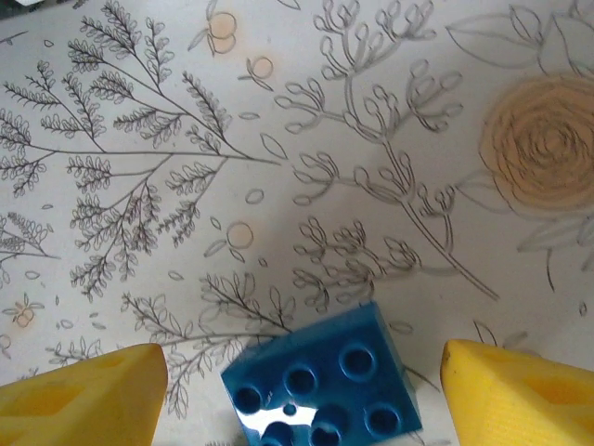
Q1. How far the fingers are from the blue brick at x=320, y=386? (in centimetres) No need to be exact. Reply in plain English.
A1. The blue brick at x=320, y=386 lies roughly 1cm from the fingertips.

